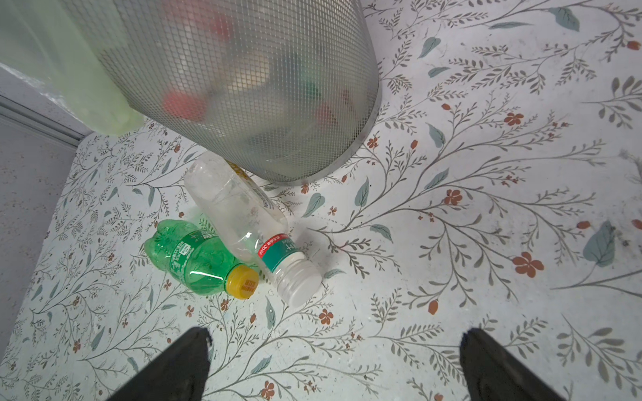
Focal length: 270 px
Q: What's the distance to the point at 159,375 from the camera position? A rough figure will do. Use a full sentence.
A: From where the picture was taken, the point at 159,375 is about 0.07 meters away.
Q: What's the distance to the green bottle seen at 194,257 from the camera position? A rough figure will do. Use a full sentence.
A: From where the picture was taken, the green bottle seen at 194,257 is about 0.29 meters away.
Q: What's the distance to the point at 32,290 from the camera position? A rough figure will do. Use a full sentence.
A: From where the picture was taken, the point at 32,290 is about 0.56 meters away.
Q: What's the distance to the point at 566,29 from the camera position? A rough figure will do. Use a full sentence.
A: From where the picture was taken, the point at 566,29 is about 0.24 meters away.
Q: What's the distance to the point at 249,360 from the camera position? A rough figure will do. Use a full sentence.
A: From where the picture was taken, the point at 249,360 is about 0.29 meters away.
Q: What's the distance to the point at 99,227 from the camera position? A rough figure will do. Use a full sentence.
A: From where the picture was taken, the point at 99,227 is about 0.53 meters away.
